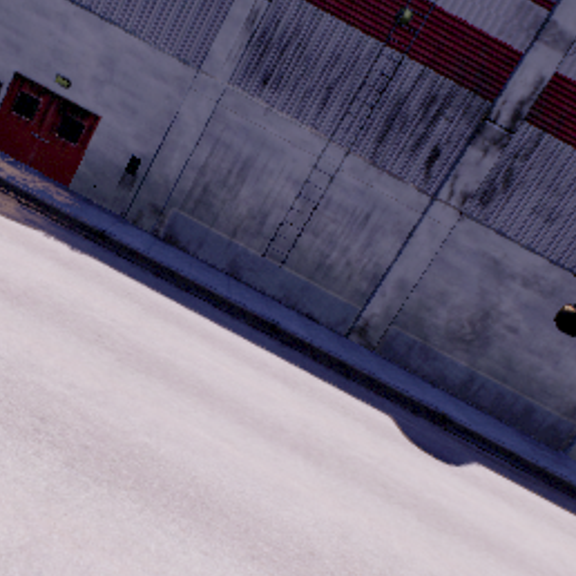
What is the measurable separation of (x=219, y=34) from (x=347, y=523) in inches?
650

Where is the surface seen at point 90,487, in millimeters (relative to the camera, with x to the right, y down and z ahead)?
(-1815, 1848, 6237)

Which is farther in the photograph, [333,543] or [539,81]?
[539,81]

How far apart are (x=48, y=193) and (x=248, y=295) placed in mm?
6388

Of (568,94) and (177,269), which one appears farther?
(568,94)

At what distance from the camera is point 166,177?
22178mm

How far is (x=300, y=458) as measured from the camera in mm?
10481

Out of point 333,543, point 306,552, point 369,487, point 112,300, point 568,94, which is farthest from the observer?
point 568,94

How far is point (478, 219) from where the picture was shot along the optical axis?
23.3 metres

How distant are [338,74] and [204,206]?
17.7 ft

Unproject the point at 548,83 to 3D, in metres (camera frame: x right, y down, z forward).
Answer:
(7.04, -5.65, 23.16)

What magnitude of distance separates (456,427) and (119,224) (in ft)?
35.3

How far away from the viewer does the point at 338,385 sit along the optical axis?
56.3 feet

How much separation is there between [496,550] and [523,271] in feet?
44.9

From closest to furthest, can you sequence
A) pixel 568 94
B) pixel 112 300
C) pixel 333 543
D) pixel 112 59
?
pixel 333 543 → pixel 112 300 → pixel 112 59 → pixel 568 94

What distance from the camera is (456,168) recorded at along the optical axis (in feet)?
75.7

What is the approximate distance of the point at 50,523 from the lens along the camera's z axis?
5341 mm

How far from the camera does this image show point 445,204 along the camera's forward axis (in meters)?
23.2

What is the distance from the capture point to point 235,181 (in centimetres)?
2265

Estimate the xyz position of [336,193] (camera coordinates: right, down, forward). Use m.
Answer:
(1.25, -2.80, 23.03)

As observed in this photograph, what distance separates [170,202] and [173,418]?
46.9 ft

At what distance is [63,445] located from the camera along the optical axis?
6697 mm

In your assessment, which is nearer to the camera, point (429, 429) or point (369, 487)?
point (369, 487)
